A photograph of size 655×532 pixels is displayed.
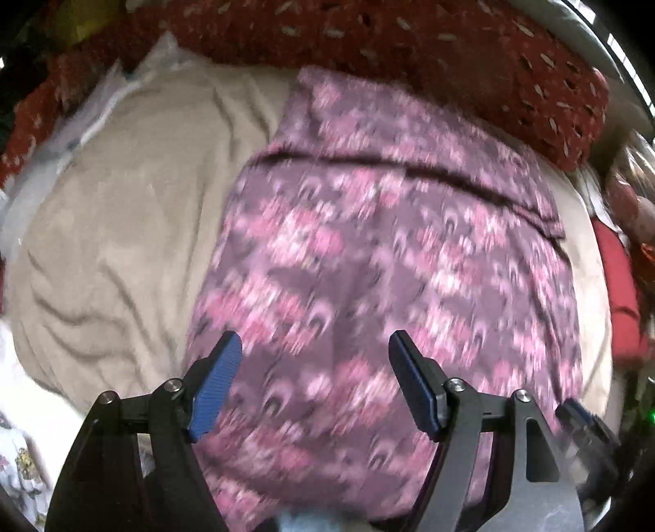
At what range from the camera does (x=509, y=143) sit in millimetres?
344

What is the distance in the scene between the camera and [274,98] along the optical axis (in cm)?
28.9

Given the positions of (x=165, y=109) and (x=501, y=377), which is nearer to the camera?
(x=501, y=377)

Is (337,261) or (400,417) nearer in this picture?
(400,417)

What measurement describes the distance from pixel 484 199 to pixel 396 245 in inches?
6.53

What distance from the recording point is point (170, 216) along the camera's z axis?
0.701 ft

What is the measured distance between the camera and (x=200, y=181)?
233mm

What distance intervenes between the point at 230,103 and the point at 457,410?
0.388 meters

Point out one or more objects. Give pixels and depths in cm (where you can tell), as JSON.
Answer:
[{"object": "beige blanket", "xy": [123, 213], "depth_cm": 21.2}, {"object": "red patterned fabric", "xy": [409, 53]}]

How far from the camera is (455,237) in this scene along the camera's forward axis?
0.748 feet

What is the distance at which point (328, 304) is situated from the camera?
0.194 m

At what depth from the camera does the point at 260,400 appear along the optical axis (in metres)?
0.164

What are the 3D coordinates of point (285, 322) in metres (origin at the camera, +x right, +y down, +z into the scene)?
(-0.023, 0.040, 0.186)

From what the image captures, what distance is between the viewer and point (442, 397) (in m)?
0.068

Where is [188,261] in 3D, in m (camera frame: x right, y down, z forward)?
(-0.110, -0.007, 0.197)

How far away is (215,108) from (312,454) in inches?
16.39

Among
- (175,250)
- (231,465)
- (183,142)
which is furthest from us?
(183,142)

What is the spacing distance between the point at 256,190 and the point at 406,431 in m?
0.243
